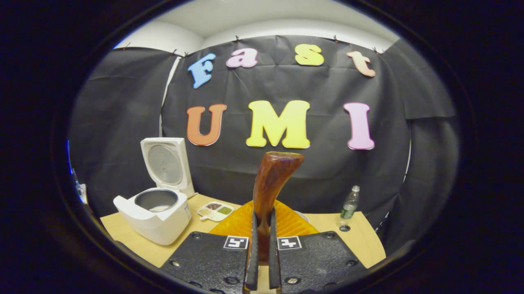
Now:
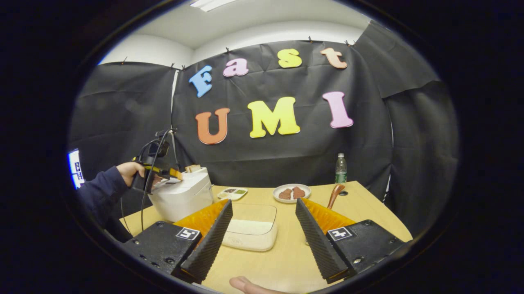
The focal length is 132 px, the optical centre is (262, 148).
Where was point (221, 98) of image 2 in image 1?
[219, 91]
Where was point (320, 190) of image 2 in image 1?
[319, 220]
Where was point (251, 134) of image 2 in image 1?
[248, 142]
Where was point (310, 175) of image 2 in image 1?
[312, 200]
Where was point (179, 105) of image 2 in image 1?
[173, 95]
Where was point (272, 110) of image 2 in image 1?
[278, 114]
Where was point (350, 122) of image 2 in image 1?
[371, 144]
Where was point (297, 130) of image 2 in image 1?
[306, 144]
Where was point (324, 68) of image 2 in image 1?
[349, 73]
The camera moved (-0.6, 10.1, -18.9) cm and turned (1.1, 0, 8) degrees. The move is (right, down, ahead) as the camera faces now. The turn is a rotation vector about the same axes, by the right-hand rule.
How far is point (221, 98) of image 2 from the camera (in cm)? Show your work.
Same point in image 1: (219, 91)
Lens distortion: too large to triangulate
Estimated depth ≈ 99.9 cm
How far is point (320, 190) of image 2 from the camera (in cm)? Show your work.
Same point in image 1: (319, 220)
Lens distortion: too large to triangulate
Estimated depth ≈ 65.7 cm
